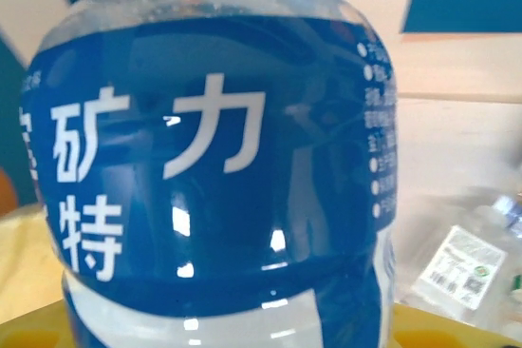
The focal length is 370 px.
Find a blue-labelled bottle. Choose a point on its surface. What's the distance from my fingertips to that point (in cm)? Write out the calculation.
Where the fingertips would meet: at (234, 309), depth ≈ 9.4 cm
Blue-labelled bottle: at (207, 102), depth ≈ 5.3 cm
Forward = object depth − fingertip depth = 5.3 − 9.4 = -4.1 cm
Right of the fingertips ≈ -0.5 cm
Down from the fingertips ≈ -4.5 cm
Distance = √(forward² + right² + down²) = √((-4.1)² + (-0.5)² + (-4.5)²) = 6.1 cm
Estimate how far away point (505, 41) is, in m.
0.527
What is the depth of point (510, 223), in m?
0.456
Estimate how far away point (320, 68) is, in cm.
5.8
